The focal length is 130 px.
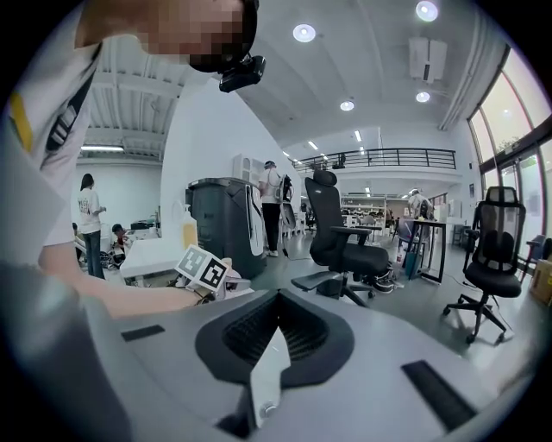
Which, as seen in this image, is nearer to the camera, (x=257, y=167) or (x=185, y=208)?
(x=185, y=208)

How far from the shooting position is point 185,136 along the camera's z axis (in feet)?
3.648

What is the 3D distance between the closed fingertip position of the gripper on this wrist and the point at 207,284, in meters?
0.195

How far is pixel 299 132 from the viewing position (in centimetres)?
577.8

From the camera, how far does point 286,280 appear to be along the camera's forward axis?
1423 millimetres

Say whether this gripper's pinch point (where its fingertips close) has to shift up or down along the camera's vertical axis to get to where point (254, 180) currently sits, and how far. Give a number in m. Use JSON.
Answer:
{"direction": "up", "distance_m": 0.969}

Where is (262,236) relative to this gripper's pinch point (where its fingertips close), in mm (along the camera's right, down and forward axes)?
(-175, 103, 1469)

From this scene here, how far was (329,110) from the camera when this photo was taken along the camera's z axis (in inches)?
176.49

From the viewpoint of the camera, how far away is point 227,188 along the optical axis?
41.54 inches

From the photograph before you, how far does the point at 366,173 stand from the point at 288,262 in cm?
487.0

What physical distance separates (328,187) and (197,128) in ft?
7.131

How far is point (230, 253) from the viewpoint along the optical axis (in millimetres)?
1122

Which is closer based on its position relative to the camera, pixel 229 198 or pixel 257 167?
pixel 229 198

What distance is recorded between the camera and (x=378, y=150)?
4.119 meters

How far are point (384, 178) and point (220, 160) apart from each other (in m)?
5.534

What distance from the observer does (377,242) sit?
3.353 metres

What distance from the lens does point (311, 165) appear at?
6102 millimetres

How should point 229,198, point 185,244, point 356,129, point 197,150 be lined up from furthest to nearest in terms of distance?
point 356,129
point 197,150
point 229,198
point 185,244

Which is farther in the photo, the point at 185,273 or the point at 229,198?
the point at 229,198

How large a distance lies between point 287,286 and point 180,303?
4.059ft

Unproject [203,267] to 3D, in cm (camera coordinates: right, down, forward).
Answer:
(-14.3, 8.4, 22.8)

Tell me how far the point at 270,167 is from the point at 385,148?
519.6cm

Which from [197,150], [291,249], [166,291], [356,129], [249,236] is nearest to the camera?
[166,291]

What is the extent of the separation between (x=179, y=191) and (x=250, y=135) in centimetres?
228.0

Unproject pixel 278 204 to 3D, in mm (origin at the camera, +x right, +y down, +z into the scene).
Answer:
(10, -322, 2081)

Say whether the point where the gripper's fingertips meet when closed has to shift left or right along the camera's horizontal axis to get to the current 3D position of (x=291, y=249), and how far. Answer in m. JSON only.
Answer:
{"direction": "right", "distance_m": 0.282}

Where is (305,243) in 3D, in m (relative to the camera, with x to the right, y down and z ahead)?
(0.708, 0.473, 3.220)
